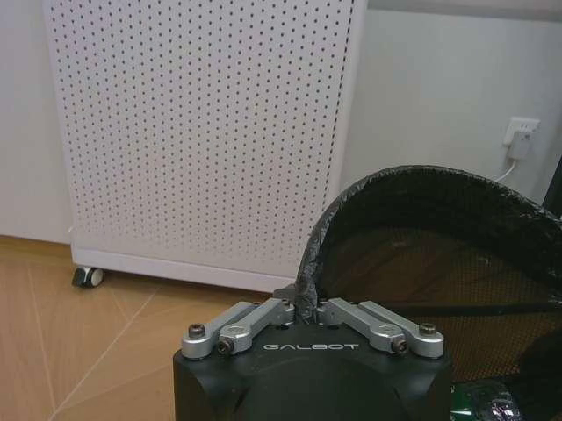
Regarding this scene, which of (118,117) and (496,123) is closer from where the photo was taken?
(118,117)

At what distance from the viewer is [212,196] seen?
2.195ft

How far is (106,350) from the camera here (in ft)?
2.016

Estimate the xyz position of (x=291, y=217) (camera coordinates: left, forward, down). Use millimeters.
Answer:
(-14, 668, 3)

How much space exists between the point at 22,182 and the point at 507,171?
1341 millimetres

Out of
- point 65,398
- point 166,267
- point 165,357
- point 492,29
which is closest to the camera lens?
point 65,398

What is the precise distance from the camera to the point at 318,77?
0.571 meters

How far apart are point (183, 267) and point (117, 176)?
227mm

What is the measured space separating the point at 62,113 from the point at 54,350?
1.422 ft

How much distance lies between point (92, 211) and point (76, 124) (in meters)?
0.177

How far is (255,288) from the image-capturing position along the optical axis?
0.733m

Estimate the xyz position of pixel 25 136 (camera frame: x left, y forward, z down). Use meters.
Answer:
(0.539, 0.709, -0.168)

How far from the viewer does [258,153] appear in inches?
24.73

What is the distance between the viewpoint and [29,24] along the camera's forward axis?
0.626 m

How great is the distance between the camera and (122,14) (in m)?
0.568

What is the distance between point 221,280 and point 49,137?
0.463m

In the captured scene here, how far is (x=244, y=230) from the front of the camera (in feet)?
2.257

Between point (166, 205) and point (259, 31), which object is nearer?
point (259, 31)

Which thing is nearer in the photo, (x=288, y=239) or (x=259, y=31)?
(x=259, y=31)

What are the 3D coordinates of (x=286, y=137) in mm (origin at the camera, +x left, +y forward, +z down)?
(-5, 612, -141)

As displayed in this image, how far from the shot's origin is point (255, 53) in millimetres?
567

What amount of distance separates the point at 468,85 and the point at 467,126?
12.2 cm

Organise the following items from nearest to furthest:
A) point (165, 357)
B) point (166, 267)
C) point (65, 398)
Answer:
1. point (65, 398)
2. point (165, 357)
3. point (166, 267)
